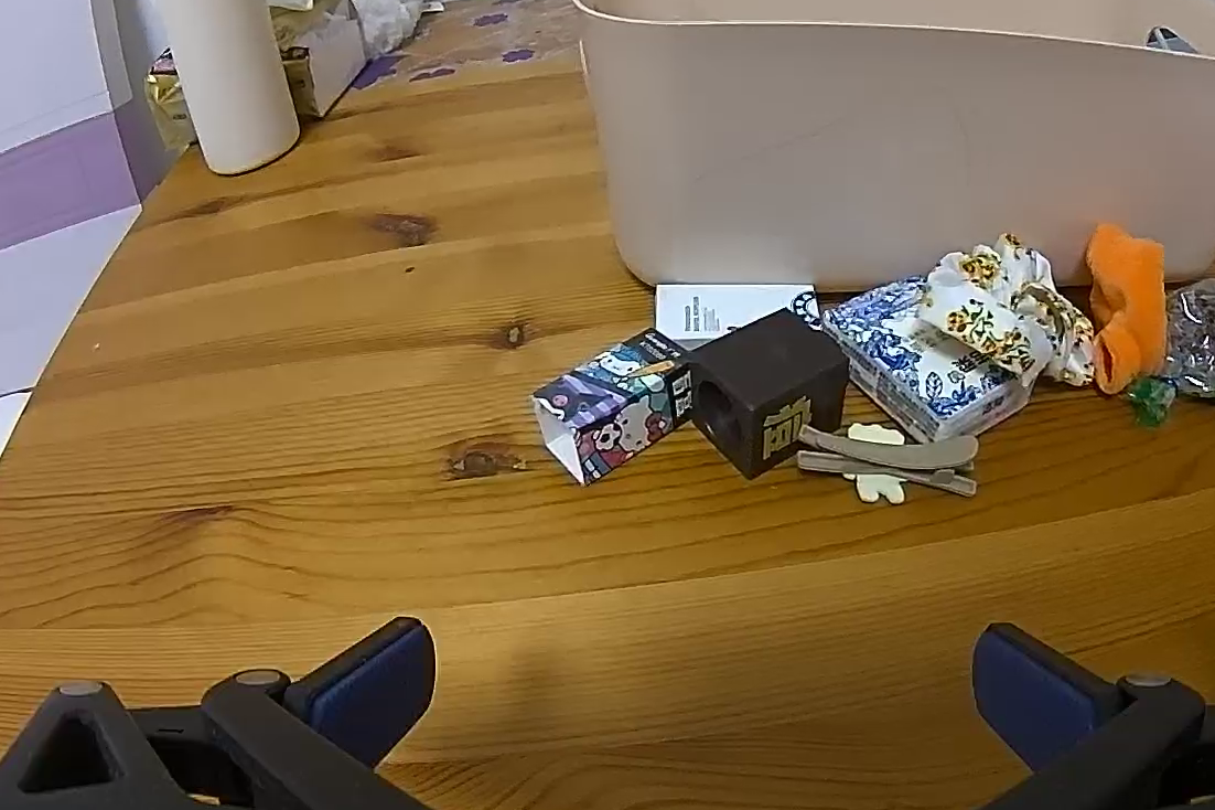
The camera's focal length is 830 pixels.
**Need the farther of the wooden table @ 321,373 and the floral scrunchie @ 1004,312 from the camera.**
wooden table

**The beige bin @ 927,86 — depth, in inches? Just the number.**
9.4

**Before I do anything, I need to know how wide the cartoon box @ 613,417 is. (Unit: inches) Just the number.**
1.3

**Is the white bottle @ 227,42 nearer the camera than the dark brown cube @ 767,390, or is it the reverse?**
dark brown cube

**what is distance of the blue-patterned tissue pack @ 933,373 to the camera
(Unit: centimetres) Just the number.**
25.7

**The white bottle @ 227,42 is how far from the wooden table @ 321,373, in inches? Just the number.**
9.4

